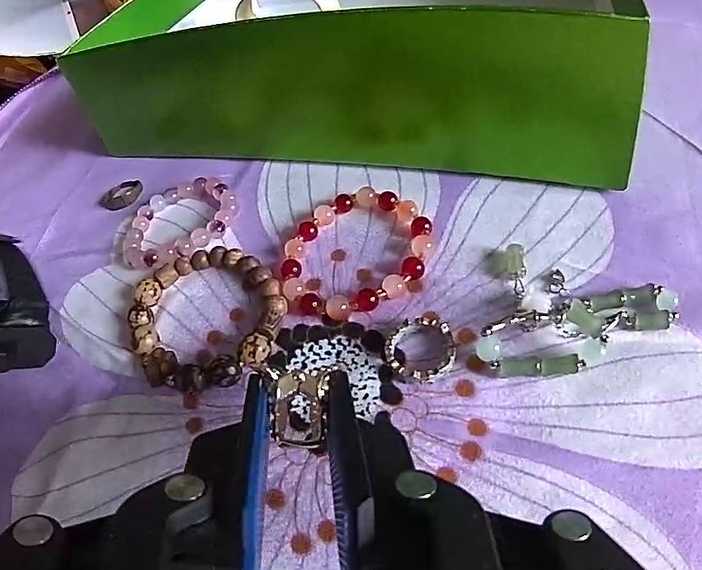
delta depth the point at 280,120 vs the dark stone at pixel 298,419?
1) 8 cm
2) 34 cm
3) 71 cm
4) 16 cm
1
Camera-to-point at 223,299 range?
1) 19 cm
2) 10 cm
1
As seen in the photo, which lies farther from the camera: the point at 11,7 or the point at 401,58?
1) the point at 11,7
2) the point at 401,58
1
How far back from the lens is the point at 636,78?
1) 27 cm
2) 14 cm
2
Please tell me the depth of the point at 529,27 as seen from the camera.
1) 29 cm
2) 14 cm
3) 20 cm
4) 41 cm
2
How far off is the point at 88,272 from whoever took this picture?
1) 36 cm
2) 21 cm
2
